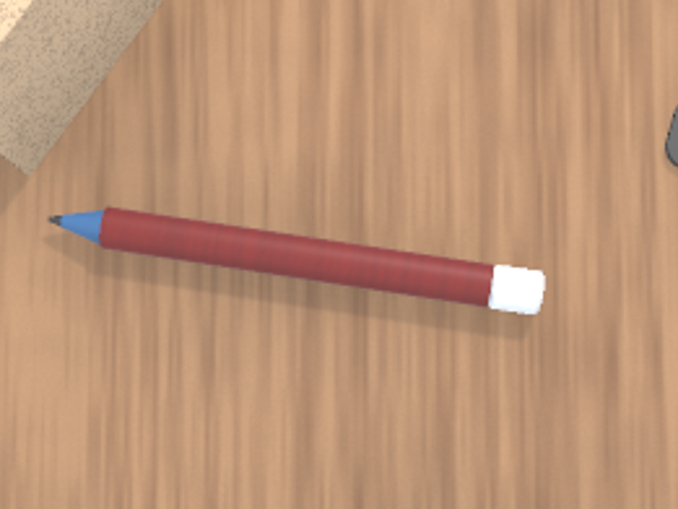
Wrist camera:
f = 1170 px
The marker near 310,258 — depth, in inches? 12.6 in
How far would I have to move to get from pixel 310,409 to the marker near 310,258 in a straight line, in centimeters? 4.2 cm
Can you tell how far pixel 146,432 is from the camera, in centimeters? 32.5 cm
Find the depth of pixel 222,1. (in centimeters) 34.6 cm
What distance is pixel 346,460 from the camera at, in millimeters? 322 mm
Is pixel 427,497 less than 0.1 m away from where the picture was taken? no
